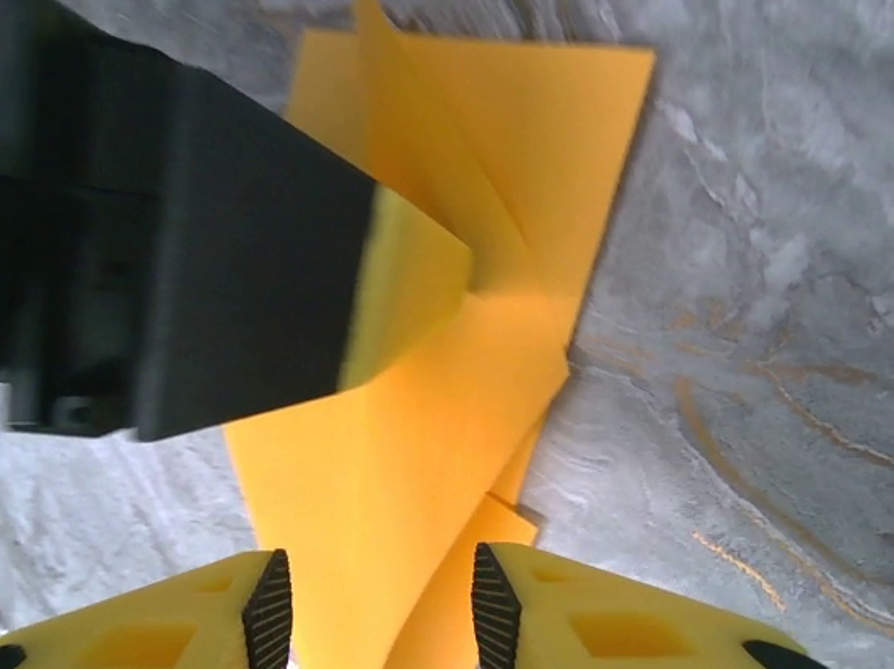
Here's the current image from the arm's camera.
the orange paper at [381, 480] distance from fingertips ... 7 cm
